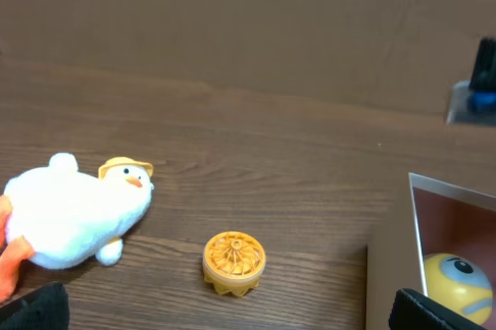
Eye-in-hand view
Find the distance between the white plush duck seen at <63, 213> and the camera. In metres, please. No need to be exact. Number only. 0.24
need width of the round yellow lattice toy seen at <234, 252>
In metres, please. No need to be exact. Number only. 0.05
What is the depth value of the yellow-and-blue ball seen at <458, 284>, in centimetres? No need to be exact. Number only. 24
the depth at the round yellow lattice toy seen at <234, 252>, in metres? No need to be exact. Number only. 0.27
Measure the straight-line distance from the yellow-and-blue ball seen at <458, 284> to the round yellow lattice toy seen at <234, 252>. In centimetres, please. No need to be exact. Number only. 17
